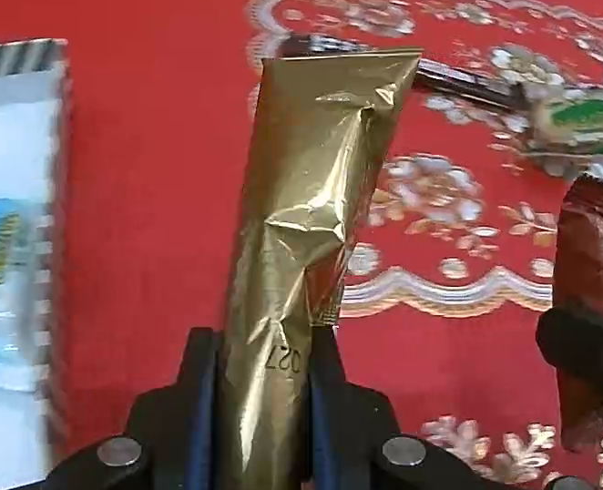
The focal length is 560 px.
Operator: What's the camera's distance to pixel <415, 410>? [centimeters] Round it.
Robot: 21 cm.
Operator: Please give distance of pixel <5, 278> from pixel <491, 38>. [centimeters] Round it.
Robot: 35 cm
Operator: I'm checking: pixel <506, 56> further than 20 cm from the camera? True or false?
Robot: true
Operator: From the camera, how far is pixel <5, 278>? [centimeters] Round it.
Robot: 18 cm.
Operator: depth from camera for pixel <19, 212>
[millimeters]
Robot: Its depth is about 198 mm.
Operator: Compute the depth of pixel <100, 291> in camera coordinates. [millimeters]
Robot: 210 mm or so.
